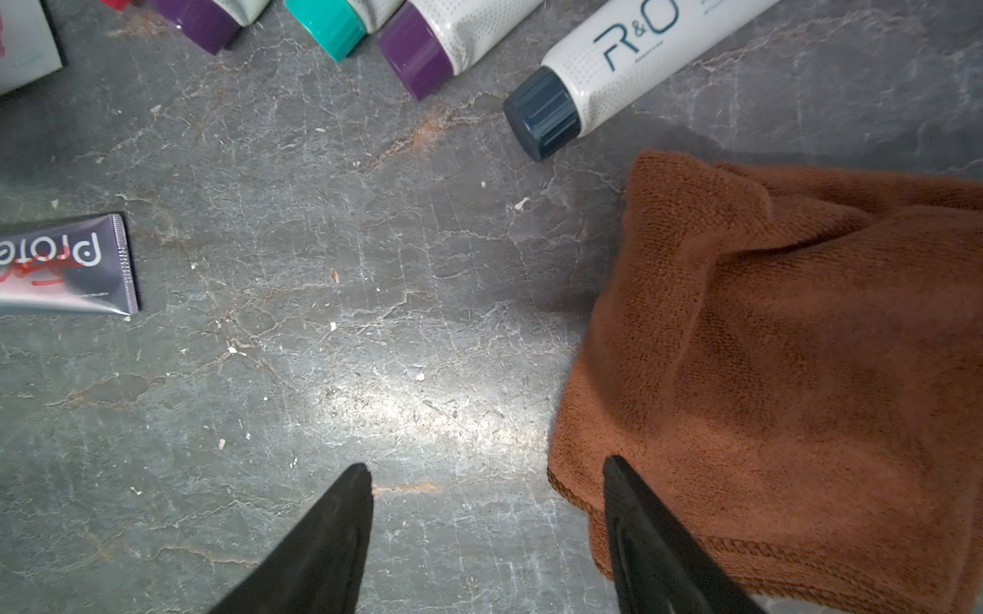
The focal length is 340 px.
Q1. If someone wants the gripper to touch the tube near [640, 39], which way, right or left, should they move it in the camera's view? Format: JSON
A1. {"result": "right"}

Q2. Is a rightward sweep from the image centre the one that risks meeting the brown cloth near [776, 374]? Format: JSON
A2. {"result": "yes"}

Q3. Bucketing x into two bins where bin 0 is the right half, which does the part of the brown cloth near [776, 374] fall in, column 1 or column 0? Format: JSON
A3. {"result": "column 0"}

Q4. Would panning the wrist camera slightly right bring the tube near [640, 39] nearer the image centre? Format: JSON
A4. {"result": "yes"}

